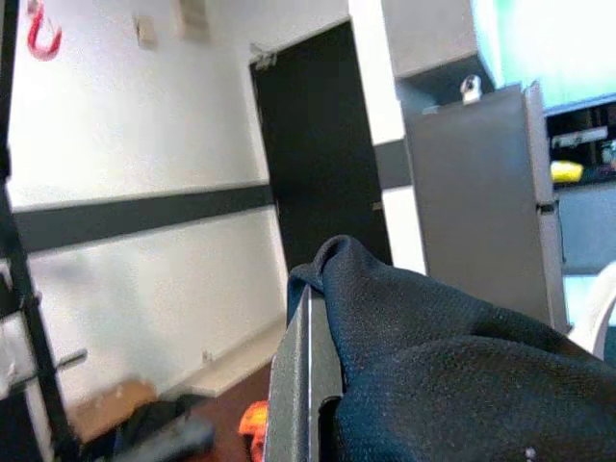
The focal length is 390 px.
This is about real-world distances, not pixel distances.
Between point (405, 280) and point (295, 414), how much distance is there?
41 mm

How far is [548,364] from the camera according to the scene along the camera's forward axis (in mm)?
73

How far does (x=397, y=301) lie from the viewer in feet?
0.284

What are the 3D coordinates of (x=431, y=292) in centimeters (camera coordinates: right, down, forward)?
(2.8, 1.5, 9.0)

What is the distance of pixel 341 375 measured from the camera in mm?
75

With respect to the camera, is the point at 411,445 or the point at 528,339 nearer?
the point at 411,445

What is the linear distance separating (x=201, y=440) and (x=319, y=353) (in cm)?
67.7

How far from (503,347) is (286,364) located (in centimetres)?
4.2

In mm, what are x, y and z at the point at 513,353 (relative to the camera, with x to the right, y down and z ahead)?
(38, 24, 72)

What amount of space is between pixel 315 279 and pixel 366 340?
0.029 m

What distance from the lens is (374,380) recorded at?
0.068 m

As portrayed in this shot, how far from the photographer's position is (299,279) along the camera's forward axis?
0.112 metres

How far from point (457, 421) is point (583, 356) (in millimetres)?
47

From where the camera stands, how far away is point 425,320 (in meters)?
0.081

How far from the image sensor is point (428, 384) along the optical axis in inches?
2.59

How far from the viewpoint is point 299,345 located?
0.082 meters

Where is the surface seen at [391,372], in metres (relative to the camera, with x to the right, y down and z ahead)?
(0.014, 0.025, 0.068)

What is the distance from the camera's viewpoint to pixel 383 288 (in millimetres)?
91
